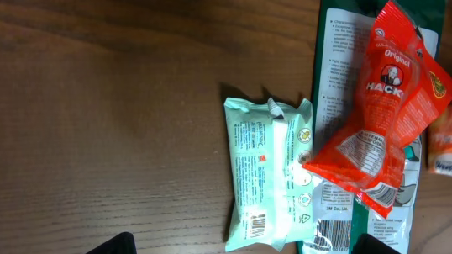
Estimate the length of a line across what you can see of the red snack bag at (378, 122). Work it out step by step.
Actual span ~ 14.6 cm
Opposite edges: (343, 187), (423, 43)
Apparent span = sqrt((423 - 343)**2 + (187 - 43)**2) = 165 px
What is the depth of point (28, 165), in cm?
19.9
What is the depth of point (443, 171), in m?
0.289
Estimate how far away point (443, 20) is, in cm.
28.2
